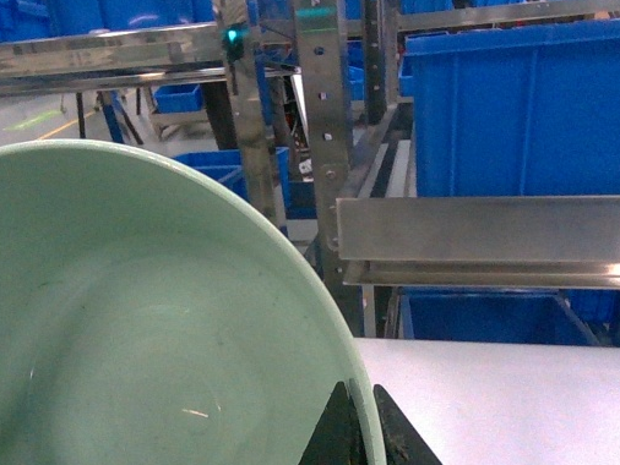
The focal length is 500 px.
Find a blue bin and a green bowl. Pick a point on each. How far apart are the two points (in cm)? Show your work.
Blue bin: at (550, 110), depth ≈ 46.0 cm
Green bowl: at (121, 375), depth ≈ 13.0 cm
Difference in the image plane ≈ 33.4 cm
Depth difference = 46.0 - 13.0 = 33.0 cm
Total distance = sqrt(difference in the image plane^2 + depth difference^2) = sqrt(33.4^2 + 33.0^2) = 47.0 cm
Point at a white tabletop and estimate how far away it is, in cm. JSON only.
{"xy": [550, 448], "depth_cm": 47.1}
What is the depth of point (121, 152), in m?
0.07
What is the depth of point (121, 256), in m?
0.12
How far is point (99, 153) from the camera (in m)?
0.08
